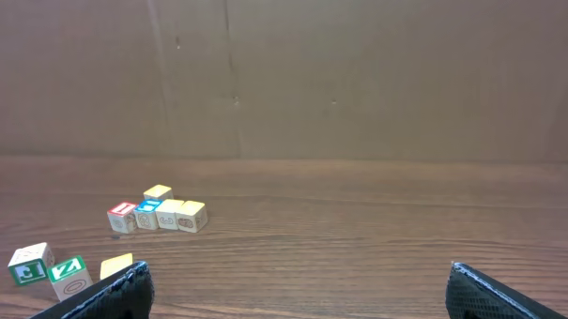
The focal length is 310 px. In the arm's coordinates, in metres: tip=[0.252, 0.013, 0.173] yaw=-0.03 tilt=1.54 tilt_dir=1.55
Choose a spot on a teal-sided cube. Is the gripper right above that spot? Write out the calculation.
Teal-sided cube: pixel (32, 261)
Spot straight below the gripper: below the image
Gap right in the image ≈ -0.299 m
Gap up in the image ≈ 0.181 m
Image right, in the arm's axes = (cos(yaw), sin(yaw)) = (cos(-0.03), sin(-0.03)) = (1.000, -0.030)
Image up, in the arm's axes = (-sin(yaw), cos(yaw)) = (0.030, 1.000)
Move = gap right × image right + gap up × image up = -0.299 × (1.000, -0.030) + 0.181 × (0.030, 1.000) = (-0.294, 0.190) m
New position = tip + move = (0.252, 0.013) + (-0.294, 0.190) = (-0.042, 0.203) m
Length of the move = √((-0.294)² + 0.190²) = 0.350 m
Lined up (within 0.02 m)? 0.350 ≥ 0.02, so no
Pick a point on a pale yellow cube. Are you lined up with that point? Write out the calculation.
Pale yellow cube: pixel (160, 192)
Spot straight below the gripper: below the image
Gap right in the image ≈ -0.214 m
Gap up in the image ≈ 0.323 m
Image right, in the arm's axes = (cos(yaw), sin(yaw)) = (cos(-0.03), sin(-0.03)) = (1.000, -0.030)
Image up, in the arm's axes = (-sin(yaw), cos(yaw)) = (0.030, 1.000)
Move = gap right × image right + gap up × image up = -0.214 × (1.000, -0.030) + 0.323 × (0.030, 1.000) = (-0.204, 0.329) m
New position = tip + move = (0.252, 0.013) + (-0.204, 0.329) = (0.048, 0.342) m
Length of the move = √((-0.204)² + 0.329²) = 0.387 m
Lined up (within 0.02 m)? 0.387 ≥ 0.02, so no
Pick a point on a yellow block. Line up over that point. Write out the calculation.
Yellow block: pixel (109, 263)
Spot straight below the gripper: below the image
Gap right in the image ≈ -0.207 m
Gap up in the image ≈ 0.174 m
Image right, in the arm's axes = (cos(yaw), sin(yaw)) = (cos(-0.03), sin(-0.03)) = (1.000, -0.030)
Image up, in the arm's axes = (-sin(yaw), cos(yaw)) = (0.030, 1.000)
Move = gap right × image right + gap up × image up = -0.207 × (1.000, -0.030) + 0.174 × (0.030, 1.000) = (-0.202, 0.180) m
New position = tip + move = (0.252, 0.013) + (-0.202, 0.180) = (0.050, 0.193) m
Length of the move = √((-0.202)² + 0.180²) = 0.271 m
Lined up already (within 0.02 m)? 0.271 ≥ 0.02, so no
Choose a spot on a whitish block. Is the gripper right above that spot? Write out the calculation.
Whitish block: pixel (69, 275)
Spot straight below the gripper: below the image
Gap right in the image ≈ -0.240 m
Gap up in the image ≈ 0.158 m
Image right, in the arm's axes = (cos(yaw), sin(yaw)) = (cos(-0.03), sin(-0.03)) = (1.000, -0.030)
Image up, in the arm's axes = (-sin(yaw), cos(yaw)) = (0.030, 1.000)
Move = gap right × image right + gap up × image up = -0.240 × (1.000, -0.030) + 0.158 × (0.030, 1.000) = (-0.235, 0.165) m
New position = tip + move = (0.252, 0.013) + (-0.235, 0.165) = (0.017, 0.178) m
Length of the move = √((-0.235)² + 0.165²) = 0.287 m
Lined up (within 0.02 m)? 0.287 ≥ 0.02, so no
